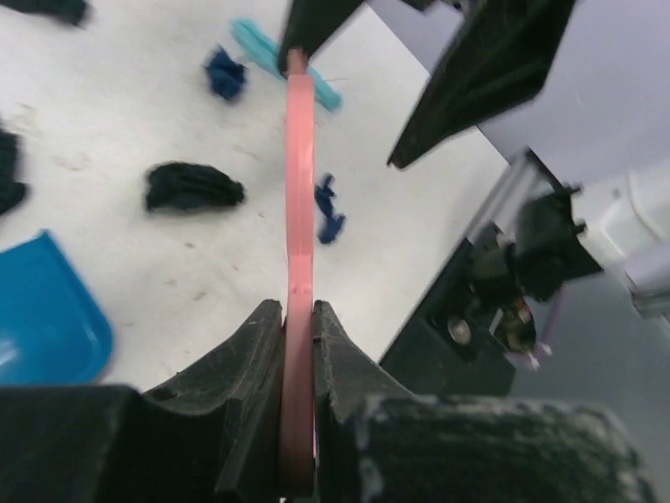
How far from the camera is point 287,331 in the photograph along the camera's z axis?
4.47 inches

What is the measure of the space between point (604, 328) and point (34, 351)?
686mm

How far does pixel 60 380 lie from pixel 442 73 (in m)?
0.29

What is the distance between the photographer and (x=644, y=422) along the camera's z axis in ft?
2.01

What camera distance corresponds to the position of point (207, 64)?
44.5 cm

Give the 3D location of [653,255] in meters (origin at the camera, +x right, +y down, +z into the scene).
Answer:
(0.473, 0.006, 0.689)

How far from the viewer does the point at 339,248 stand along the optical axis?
45.9 centimetres

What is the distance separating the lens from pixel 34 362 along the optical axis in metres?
0.28

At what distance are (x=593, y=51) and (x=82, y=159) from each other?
2.030 ft

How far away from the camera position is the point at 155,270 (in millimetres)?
350

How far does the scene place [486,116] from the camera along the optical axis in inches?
8.93

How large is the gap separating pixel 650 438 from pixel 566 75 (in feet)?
1.63

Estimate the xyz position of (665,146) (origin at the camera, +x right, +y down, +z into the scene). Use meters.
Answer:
(0.441, -0.140, 0.622)

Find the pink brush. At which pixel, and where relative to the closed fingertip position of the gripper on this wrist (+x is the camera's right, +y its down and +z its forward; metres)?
(298, 190), offset (0.002, -0.036, -0.023)

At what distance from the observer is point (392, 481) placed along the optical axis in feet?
0.10

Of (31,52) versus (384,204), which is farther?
(384,204)

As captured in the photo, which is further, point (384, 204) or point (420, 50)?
point (420, 50)

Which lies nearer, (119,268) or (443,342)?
(119,268)
